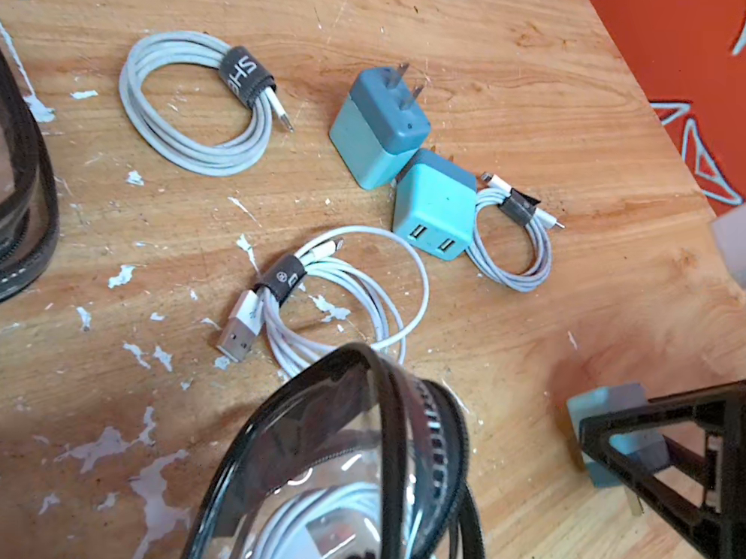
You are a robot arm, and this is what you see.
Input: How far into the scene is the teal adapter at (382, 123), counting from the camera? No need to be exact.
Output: around 0.25 m
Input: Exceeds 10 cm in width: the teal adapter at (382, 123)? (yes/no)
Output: no
